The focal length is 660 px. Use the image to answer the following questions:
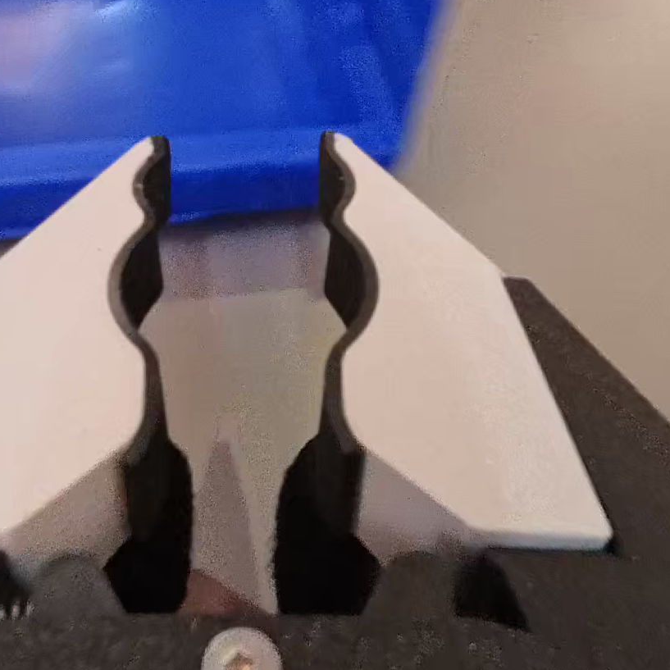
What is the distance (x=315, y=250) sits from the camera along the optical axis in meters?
0.248

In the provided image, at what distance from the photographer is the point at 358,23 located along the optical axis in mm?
223

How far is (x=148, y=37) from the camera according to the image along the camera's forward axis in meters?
0.284

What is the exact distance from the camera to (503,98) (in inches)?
11.66

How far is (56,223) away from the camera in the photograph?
0.327 ft

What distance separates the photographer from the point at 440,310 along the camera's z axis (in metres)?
0.093

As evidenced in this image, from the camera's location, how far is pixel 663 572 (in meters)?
0.070

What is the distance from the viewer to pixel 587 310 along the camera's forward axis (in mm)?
254
